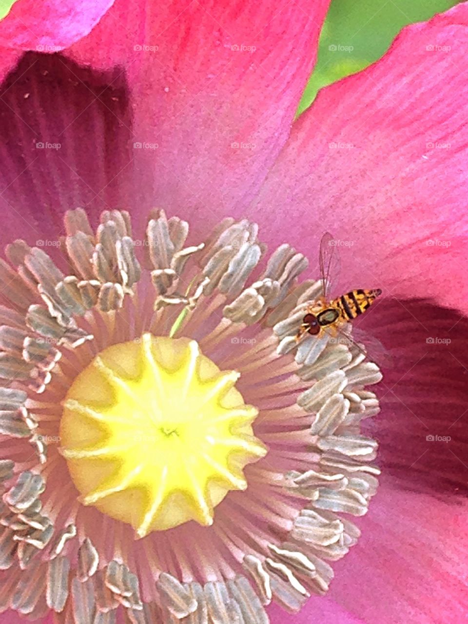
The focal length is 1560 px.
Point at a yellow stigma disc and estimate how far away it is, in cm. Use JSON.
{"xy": [157, 434], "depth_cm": 13.0}
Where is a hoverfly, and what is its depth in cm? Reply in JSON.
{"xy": [338, 306], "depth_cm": 13.1}
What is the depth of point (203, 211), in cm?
13.7
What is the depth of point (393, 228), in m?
0.136
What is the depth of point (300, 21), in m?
0.128
